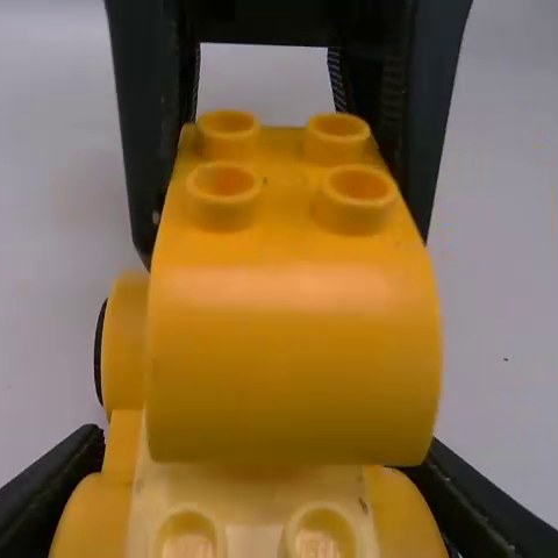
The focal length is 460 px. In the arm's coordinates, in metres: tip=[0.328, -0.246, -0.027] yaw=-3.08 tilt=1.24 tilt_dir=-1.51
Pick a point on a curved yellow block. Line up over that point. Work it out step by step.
Curved yellow block: at (294, 363)
Where the gripper would land: (247, 448)
Error right in the image ≈ 0.006 m
Error up in the image ≈ -0.012 m (measured parallel to the ground, though from here the point appears above the landing spot)
Image right, in the arm's axes = (cos(yaw), sin(yaw)) = (cos(-3.08), sin(-3.08)) = (-0.998, -0.062)
Image up, in the arm's axes = (-sin(yaw), cos(yaw)) = (0.062, -0.998)
Move = error right × image right + error up × image up = 0.006 × (-0.998, -0.062) + (-0.012) × (0.062, -0.998) = (-0.007, 0.012) m
Target = tip + move = (0.328, -0.246) + (-0.007, 0.012) = (0.321, -0.234) m
Distance to move = √((-0.007)² + 0.012²) = 0.014 m
Already lined up (within 0.02 m)? 0.014 < 0.02, so yes
